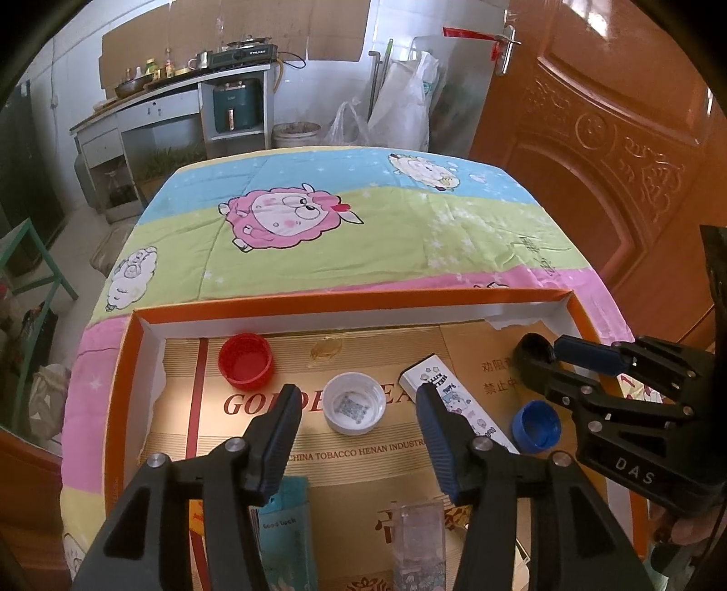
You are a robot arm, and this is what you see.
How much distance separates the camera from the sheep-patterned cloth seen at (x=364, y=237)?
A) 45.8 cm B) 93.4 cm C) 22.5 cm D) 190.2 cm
C
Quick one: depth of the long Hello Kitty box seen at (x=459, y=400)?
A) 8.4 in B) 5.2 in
B
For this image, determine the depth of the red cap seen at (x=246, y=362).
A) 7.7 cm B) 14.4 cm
B
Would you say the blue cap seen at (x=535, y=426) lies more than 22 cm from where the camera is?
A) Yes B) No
B
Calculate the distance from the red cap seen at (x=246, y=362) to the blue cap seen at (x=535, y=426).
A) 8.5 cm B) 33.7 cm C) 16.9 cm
C
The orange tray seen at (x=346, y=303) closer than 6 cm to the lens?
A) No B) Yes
A
